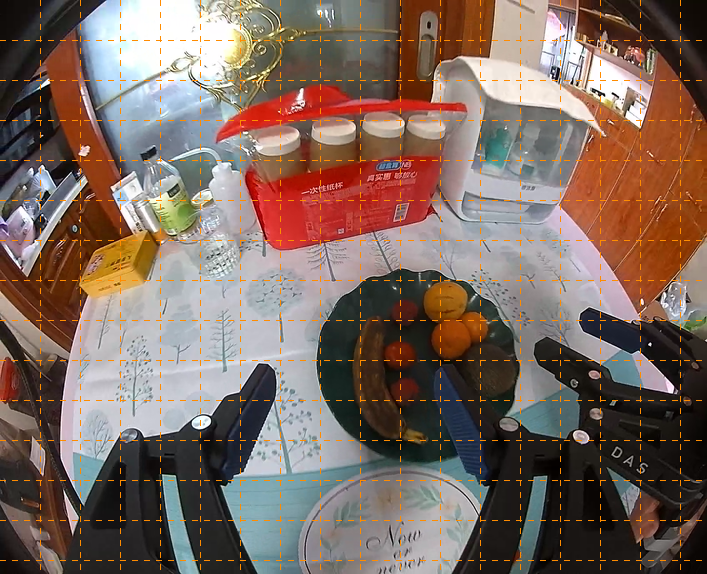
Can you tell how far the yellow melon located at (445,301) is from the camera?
Estimated at 29.9 centimetres.
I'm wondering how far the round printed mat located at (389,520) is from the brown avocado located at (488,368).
About 19.0 centimetres apart.
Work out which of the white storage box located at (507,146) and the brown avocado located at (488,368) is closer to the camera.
The closer one is the brown avocado.
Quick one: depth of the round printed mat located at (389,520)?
20.9 centimetres from the camera.
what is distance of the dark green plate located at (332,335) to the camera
I'd say 30.8 centimetres.
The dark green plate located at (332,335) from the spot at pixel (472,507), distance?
They're about 26.0 centimetres apart.
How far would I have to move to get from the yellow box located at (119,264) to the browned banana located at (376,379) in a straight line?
Approximately 48.2 centimetres.
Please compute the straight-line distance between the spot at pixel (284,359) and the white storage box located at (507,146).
That's roughly 49.4 centimetres.
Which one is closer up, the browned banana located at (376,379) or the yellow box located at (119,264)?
The closer one is the browned banana.
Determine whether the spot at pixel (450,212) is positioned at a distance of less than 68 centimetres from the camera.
Yep.
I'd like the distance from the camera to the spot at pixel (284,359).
About 31.6 centimetres.
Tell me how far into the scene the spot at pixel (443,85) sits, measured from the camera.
It's about 33.5 centimetres away.
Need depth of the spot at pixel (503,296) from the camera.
Around 36.2 centimetres.
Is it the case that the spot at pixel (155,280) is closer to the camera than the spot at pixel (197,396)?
Nope.
